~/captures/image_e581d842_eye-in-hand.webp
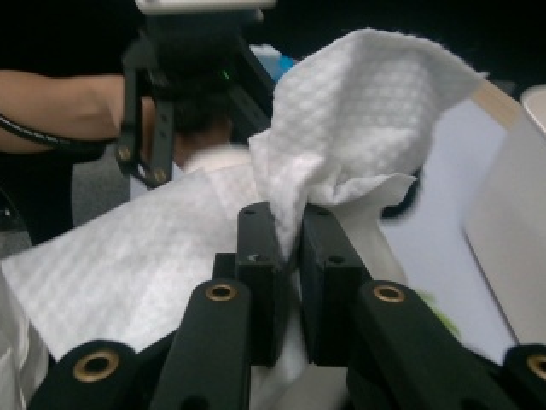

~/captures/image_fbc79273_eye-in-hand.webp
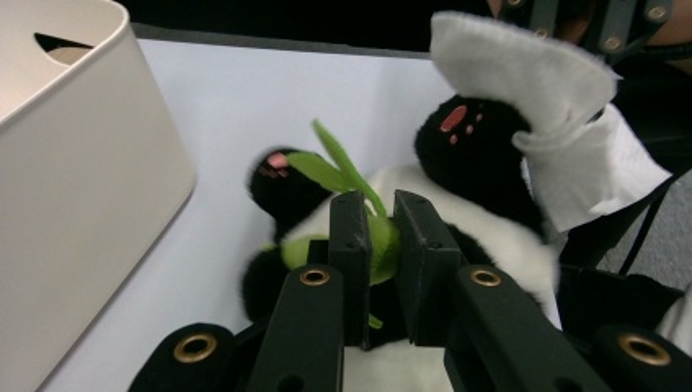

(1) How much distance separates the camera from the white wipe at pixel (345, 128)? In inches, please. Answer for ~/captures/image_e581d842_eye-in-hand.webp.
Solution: 4.6 in
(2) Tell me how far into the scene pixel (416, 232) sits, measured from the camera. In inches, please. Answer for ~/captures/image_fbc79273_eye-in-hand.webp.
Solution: 3.3 in
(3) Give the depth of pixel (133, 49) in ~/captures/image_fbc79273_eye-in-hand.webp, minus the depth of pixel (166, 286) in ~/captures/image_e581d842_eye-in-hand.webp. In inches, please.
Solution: 3.5 in
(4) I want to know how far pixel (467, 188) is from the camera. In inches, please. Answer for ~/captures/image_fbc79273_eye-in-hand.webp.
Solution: 6.6 in
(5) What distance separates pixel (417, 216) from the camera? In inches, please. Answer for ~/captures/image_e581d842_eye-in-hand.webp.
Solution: 16.3 in
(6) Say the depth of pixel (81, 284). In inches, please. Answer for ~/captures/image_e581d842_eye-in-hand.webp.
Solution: 4.6 in
